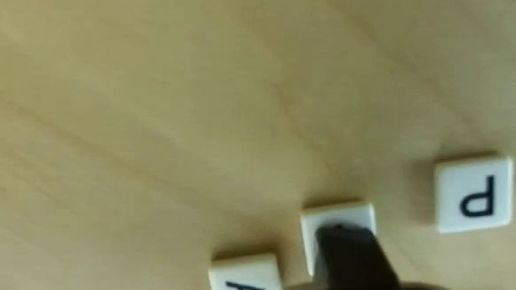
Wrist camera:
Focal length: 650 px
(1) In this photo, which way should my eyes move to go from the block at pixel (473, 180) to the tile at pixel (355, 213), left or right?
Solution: Left
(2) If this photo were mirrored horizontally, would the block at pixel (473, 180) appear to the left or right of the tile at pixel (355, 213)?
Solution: Left
